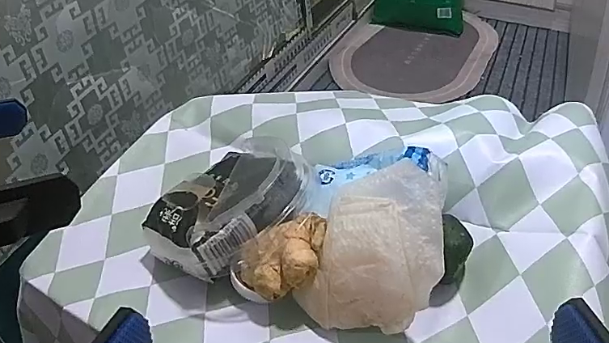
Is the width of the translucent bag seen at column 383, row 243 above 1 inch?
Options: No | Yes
Yes

